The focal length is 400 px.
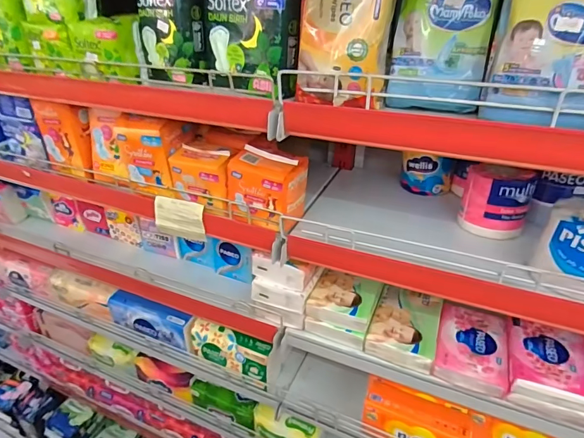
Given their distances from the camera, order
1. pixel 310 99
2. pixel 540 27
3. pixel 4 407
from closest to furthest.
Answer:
pixel 540 27, pixel 310 99, pixel 4 407

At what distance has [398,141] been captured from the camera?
0.798m

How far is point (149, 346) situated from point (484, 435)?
0.714 metres

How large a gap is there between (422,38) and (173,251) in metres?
0.667

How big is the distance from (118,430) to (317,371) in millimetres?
853

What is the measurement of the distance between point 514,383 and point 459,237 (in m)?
0.266

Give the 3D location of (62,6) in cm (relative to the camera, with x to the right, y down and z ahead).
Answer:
(-34.3, -31.8, 59.1)

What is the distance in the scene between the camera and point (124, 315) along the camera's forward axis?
3.064 ft

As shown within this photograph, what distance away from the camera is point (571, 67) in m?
0.403

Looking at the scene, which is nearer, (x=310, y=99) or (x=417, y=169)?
(x=310, y=99)

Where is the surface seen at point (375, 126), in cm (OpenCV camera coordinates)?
(16.2, -17.9, 79.5)

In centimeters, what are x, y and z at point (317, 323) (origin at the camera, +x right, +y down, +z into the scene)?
(4.3, 18.1, 70.8)

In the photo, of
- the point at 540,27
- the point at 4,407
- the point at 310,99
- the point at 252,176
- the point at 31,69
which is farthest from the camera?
the point at 4,407

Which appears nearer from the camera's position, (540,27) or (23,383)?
(540,27)

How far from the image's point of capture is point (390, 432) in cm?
72.9

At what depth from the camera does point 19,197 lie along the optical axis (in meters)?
1.018

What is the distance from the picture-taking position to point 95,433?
4.373 ft

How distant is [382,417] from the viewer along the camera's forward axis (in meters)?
0.725

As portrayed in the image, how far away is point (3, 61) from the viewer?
0.683 metres

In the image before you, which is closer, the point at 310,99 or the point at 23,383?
the point at 310,99

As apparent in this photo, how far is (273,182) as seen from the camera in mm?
589

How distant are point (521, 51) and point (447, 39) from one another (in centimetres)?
8.6

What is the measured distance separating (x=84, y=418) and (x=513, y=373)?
1.307 m
